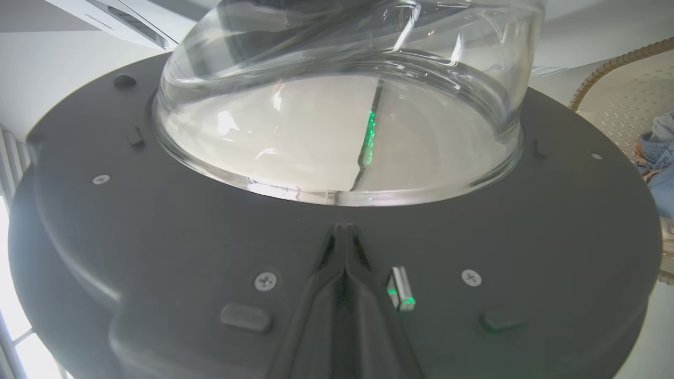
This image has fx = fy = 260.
**Question:** Estimate depth: point (606, 102).
**Answer:** Maybe 307 millimeters.

**Question:** How far is point (610, 99) to point (618, 107)?
**Answer:** Looks like 17 millimeters.

**Question:** What depth does the camera see point (610, 99) at?
**Answer:** 304 millimeters or so.

**Question:** Camera distance of point (618, 107)?
**Answer:** 305 millimeters from the camera.

